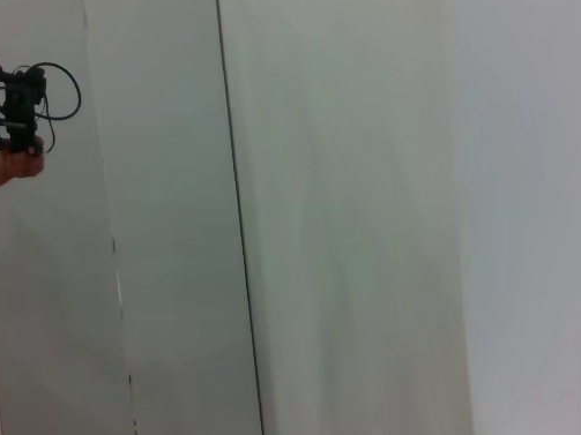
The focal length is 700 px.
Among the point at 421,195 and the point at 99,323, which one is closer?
the point at 421,195

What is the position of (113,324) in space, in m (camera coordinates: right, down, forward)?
(-0.426, 0.260, 1.678)

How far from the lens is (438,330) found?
927mm

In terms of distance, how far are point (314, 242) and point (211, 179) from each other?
0.466 m

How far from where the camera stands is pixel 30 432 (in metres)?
1.696

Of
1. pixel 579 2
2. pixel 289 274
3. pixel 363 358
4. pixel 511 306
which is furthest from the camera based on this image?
pixel 289 274

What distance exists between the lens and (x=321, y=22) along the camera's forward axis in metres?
1.119

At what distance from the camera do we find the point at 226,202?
5.432ft

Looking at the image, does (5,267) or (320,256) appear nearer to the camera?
(320,256)

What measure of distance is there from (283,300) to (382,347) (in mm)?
399

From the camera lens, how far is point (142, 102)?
1.616 meters

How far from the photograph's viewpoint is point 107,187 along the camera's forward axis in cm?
163.8

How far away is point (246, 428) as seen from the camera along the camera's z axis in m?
1.718

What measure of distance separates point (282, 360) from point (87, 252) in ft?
1.767

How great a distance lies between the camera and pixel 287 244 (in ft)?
4.564

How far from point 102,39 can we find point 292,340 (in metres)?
0.799

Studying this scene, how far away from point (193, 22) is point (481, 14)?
1027mm

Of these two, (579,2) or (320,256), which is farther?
(320,256)

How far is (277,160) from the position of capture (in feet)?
4.525

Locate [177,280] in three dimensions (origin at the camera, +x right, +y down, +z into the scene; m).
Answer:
(-0.272, 0.153, 1.672)

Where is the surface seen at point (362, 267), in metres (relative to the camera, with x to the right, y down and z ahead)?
(0.114, 0.079, 1.107)

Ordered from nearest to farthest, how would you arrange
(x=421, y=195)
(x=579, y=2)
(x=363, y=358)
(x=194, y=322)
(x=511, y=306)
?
1. (x=579, y=2)
2. (x=511, y=306)
3. (x=421, y=195)
4. (x=363, y=358)
5. (x=194, y=322)

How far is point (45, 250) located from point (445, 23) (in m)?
1.201
